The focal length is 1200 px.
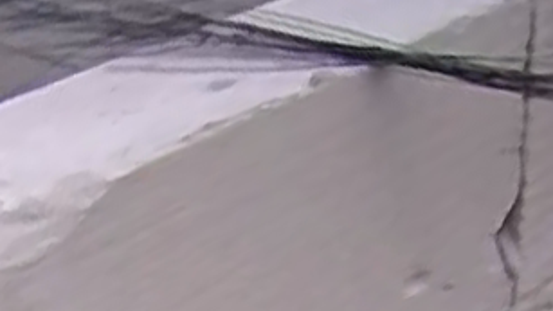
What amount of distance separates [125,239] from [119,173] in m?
0.026

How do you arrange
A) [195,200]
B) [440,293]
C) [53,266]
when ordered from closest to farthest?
[53,266]
[195,200]
[440,293]

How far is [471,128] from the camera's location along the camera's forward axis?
62.4 centimetres

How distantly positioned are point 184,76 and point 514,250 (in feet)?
0.869

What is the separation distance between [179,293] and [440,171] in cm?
20.8

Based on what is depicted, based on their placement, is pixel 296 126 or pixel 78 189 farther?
pixel 296 126

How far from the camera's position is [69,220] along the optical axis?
42.1 cm

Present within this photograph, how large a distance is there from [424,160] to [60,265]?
0.821 ft

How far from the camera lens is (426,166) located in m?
0.618

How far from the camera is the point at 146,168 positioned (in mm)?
441

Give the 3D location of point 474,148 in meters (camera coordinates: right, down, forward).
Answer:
(0.107, -0.004, 0.648)

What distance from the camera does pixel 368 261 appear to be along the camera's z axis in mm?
580

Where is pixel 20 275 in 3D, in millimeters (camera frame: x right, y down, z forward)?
(-87, 41, 408)

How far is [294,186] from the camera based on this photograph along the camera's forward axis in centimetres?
51.7

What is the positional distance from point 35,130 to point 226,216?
0.285 ft

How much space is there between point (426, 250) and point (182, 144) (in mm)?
213

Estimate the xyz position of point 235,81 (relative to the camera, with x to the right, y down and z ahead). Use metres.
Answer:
(-0.018, -0.032, 0.514)

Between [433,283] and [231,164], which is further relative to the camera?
[433,283]

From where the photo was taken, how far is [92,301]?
43.6 centimetres

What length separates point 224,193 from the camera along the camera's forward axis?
1.590 feet

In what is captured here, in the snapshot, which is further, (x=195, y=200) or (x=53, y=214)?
(x=195, y=200)

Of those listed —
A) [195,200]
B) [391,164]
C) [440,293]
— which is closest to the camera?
[195,200]

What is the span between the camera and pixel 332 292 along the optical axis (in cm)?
56.6
